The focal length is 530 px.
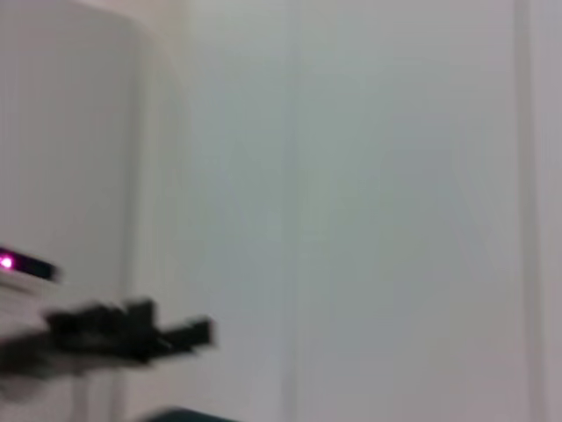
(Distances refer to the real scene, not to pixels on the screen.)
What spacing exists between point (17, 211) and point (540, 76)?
1317 millimetres

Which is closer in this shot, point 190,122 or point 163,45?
point 190,122

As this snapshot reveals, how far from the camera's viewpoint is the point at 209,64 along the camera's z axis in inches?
39.19

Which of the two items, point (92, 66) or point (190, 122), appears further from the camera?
point (92, 66)

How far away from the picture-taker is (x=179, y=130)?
1.075m

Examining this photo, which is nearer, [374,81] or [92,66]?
[374,81]

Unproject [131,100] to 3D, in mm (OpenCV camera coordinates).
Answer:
(-423, -307, 1453)

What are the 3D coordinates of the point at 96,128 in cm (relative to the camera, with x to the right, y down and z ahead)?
(-53.1, -23.6, 149.0)

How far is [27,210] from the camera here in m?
1.417

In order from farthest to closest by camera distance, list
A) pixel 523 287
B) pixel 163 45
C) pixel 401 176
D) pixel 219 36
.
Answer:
1. pixel 163 45
2. pixel 219 36
3. pixel 401 176
4. pixel 523 287

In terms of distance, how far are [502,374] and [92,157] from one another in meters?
1.273

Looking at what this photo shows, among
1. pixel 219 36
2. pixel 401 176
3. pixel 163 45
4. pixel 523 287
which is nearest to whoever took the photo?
pixel 523 287

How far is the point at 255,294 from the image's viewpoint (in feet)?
2.737

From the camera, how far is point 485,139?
52.9cm

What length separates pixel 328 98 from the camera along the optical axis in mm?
722

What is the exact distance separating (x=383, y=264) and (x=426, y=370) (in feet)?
0.413

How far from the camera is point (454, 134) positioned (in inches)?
21.98

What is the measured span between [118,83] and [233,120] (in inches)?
28.93

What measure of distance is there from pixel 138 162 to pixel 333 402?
3.004 feet

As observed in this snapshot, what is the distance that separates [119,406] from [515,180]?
3.701 ft

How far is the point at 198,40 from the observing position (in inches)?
40.76

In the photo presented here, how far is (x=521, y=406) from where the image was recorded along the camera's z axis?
1.563 ft

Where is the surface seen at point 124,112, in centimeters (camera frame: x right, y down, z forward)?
(-45.5, -28.1, 149.7)
